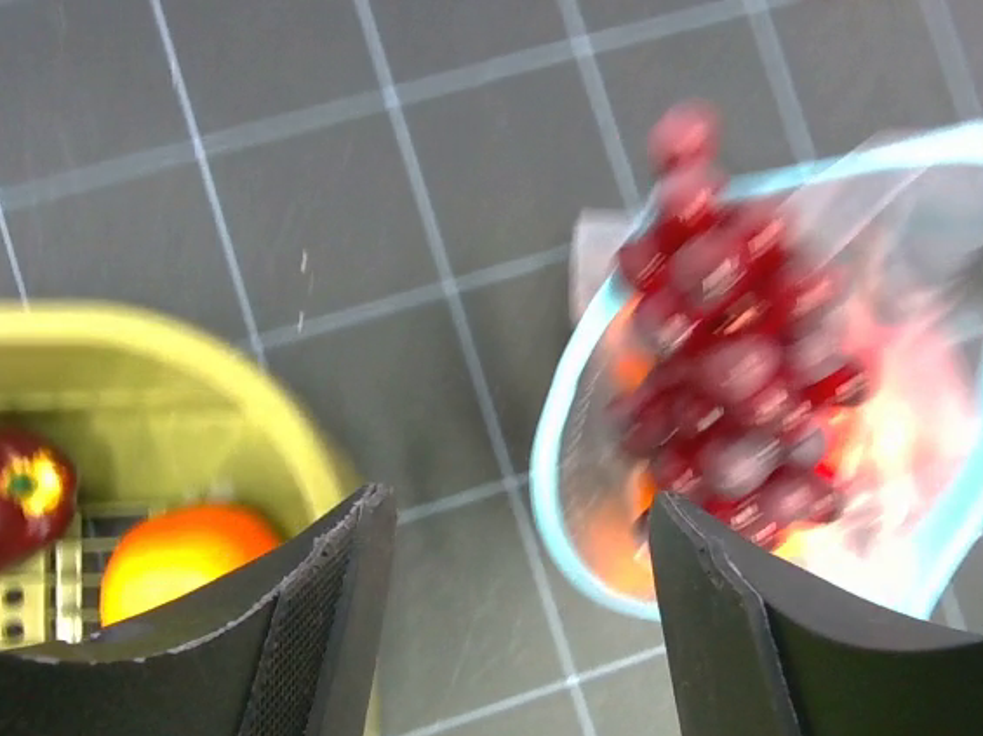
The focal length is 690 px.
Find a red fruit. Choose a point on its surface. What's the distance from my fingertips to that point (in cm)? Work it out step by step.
Where the fingertips would meet: pixel (522, 505), depth ≈ 14.9 cm
Red fruit: pixel (642, 265), depth ≈ 19.1 cm
Ahead = object depth - fingertip depth = 19.1 - 14.9 = 4.2 cm
Right of the fingertips ≈ 3.3 cm
Down from the fingertips ≈ -6.2 cm
Straight-line distance = sqrt(ahead^2 + right^2 + down^2) = sqrt(4.2^2 + 3.3^2 + (-6.2)^2) = 8.2 cm
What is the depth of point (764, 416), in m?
0.190
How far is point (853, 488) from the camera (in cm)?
21.2
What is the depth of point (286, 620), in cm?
8.4
